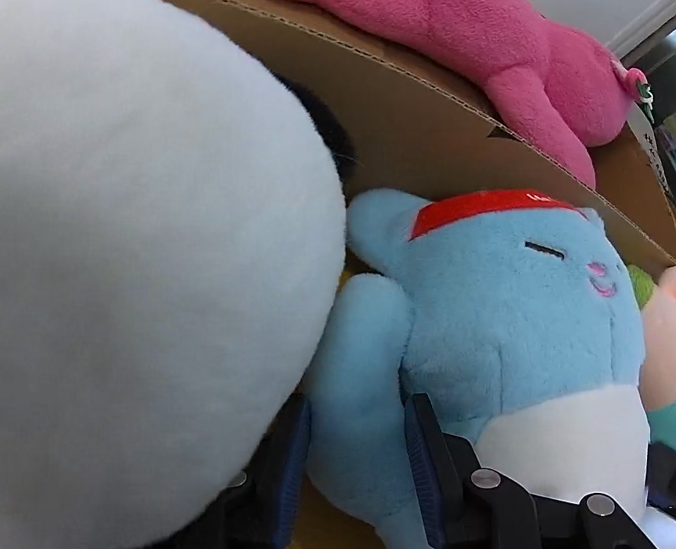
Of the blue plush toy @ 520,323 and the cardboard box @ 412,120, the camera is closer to the blue plush toy.
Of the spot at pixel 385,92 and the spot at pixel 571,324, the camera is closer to the spot at pixel 571,324.
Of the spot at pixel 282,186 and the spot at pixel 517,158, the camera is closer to the spot at pixel 282,186.
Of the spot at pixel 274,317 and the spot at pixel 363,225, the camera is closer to the spot at pixel 274,317.
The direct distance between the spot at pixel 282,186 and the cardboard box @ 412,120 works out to 9.1 cm.
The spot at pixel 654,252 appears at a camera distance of 19.6 cm.
